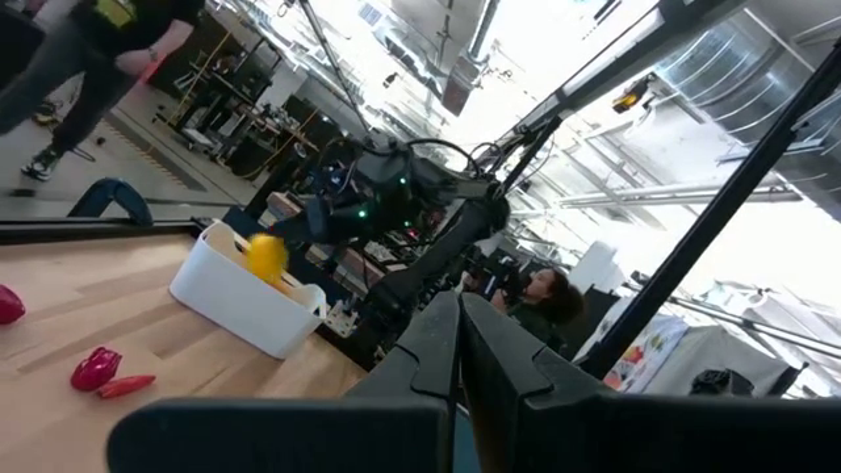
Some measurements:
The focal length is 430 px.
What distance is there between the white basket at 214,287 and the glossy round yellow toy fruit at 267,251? 3.0 inches
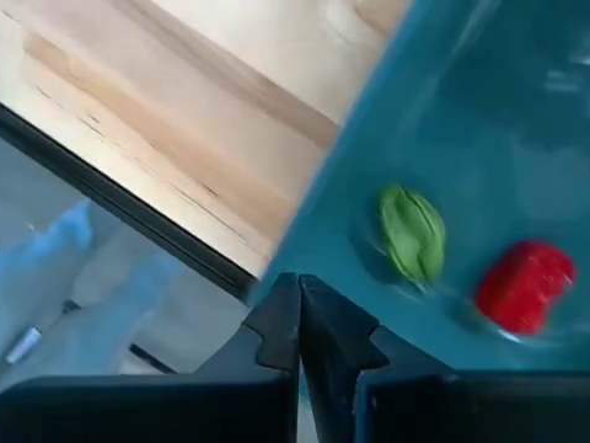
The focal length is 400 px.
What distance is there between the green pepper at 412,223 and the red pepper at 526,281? 1.9 inches
